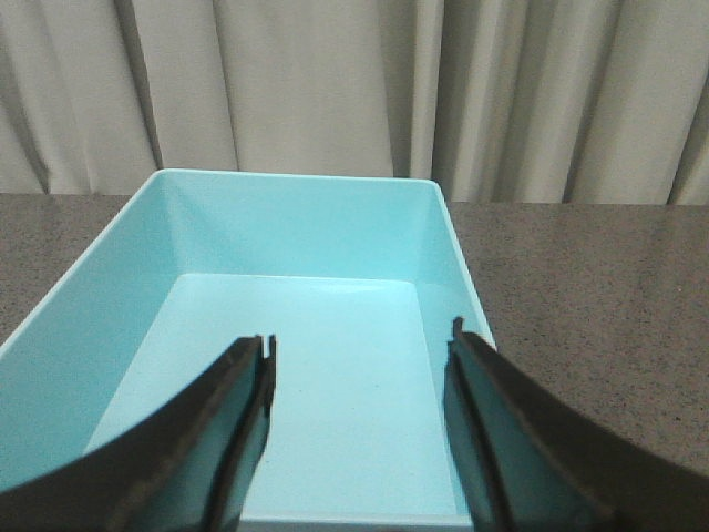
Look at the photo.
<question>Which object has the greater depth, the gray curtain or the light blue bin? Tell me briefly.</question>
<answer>The gray curtain lies farther out.</answer>
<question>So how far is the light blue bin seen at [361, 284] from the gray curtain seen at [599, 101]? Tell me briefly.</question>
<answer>~396 millimetres</answer>
